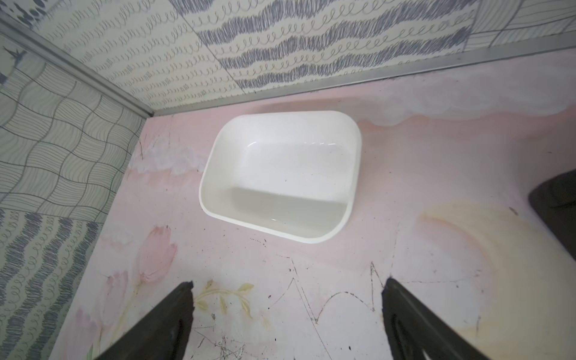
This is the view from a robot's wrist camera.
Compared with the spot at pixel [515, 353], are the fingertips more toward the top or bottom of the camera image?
top
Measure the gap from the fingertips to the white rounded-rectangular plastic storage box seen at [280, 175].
264mm
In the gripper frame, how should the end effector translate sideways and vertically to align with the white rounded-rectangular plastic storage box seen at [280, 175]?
left by 9mm; down by 68mm
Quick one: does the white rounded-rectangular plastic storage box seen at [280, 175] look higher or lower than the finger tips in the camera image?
higher
